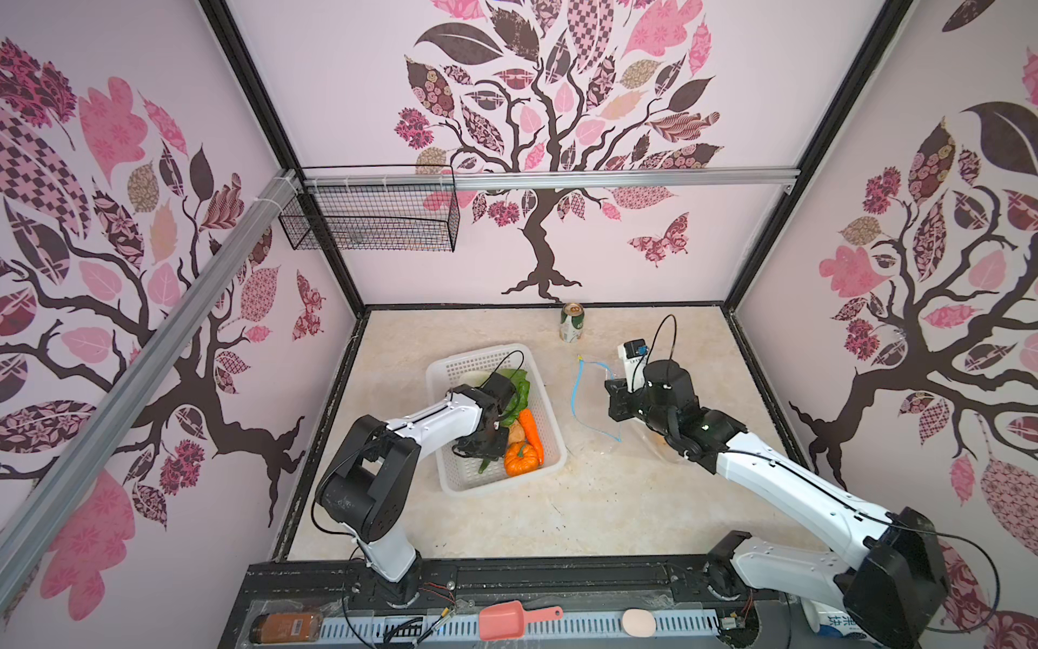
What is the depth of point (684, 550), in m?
0.804
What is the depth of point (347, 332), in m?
1.226
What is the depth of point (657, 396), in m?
0.616
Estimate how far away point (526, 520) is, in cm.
84.0
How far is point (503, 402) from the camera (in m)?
0.775
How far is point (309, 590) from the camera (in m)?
0.773
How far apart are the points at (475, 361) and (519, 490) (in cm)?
33.0
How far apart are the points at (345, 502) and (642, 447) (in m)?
0.680
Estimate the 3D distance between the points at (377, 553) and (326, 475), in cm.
15.7
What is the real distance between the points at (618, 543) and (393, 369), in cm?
72.1
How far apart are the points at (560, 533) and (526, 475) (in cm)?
15.4
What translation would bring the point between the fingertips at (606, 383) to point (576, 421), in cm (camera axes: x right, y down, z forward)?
-6.1, 8.2, 1.3
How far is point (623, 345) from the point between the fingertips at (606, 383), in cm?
12.4
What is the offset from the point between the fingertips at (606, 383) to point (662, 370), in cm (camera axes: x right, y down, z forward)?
4.9, -4.0, -19.9
